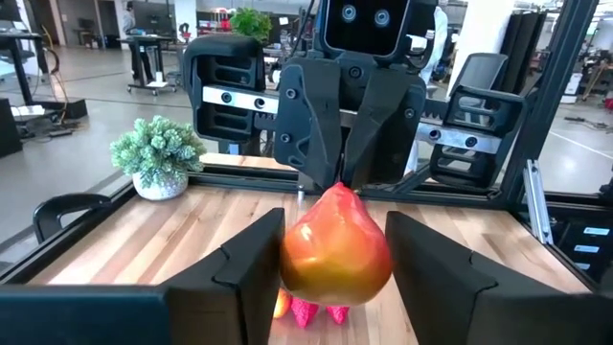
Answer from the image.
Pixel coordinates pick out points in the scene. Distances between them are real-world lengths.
**Question:** What is the distance between the spot at (x=152, y=16) and the spot at (x=292, y=128), measured point to point? A rough figure will do.
**Answer:** 19 feet

**Question:** Say whether the spot at (x=292, y=128) is located less than 0.4 feet from the camera that shot this. Write 1 for yes and 0 for no.
**Answer:** 0

**Question:** how far the orange-red pear-shaped fruit at pixel (x=335, y=250) from the spot at (x=54, y=189)
A rough figure will do.
**Answer:** 10 feet

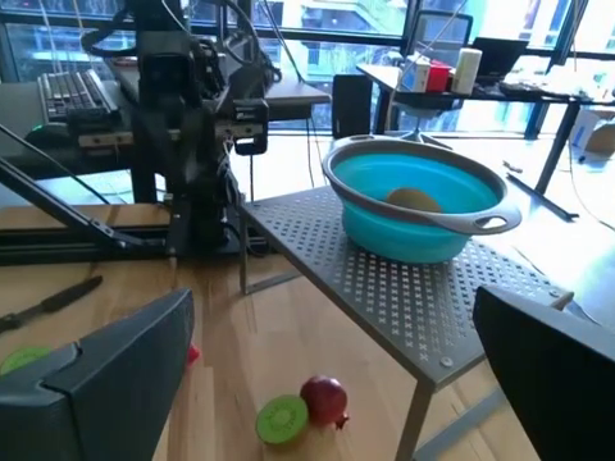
**Question:** What is the distance between the maroon fruit at pixel (x=323, y=397) and the spot at (x=564, y=86), measured point to point? A rough figure will do.
**Answer:** 9 feet

**Question:** Say whether the bowl at pixel (x=417, y=197) is located less than 3.4 feet from the camera that shot this. Write 1 for yes and 0 for no.
**Answer:** 1

**Question:** how far the spot at (x=12, y=37) from the spot at (x=477, y=369)
A rough figure will do.
**Answer:** 12 feet

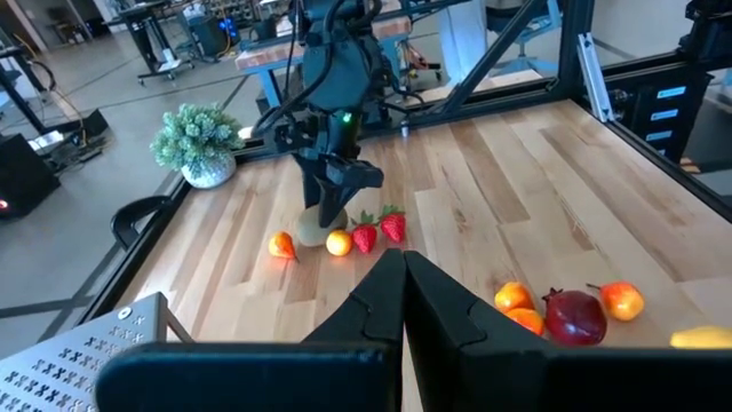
**Question:** What is the distance between the spot at (x=382, y=111) and the smaller group at pixel (x=342, y=239), measured point to point? A rough figure will do.
**Answer:** 1 foot

**Question:** Say whether the smaller group at pixel (x=342, y=239) is located less than 2 feet from the camera that shot this. Write 1 for yes and 0 for no.
**Answer:** 1

**Question:** how far the spot at (x=25, y=235) from the spot at (x=206, y=96)
A rough figure will do.
**Answer:** 7 feet

